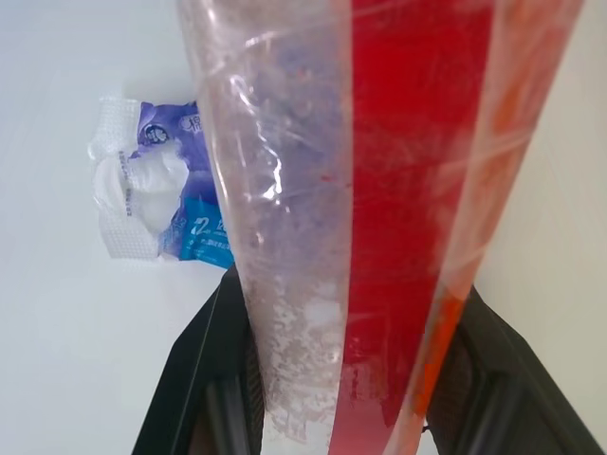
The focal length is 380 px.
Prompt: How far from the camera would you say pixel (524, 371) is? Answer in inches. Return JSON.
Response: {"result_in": 2.5}

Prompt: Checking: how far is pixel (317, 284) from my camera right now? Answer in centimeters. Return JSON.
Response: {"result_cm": 6.1}

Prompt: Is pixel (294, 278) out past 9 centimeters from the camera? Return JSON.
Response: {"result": false}

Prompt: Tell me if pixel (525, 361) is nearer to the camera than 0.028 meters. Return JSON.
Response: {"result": false}

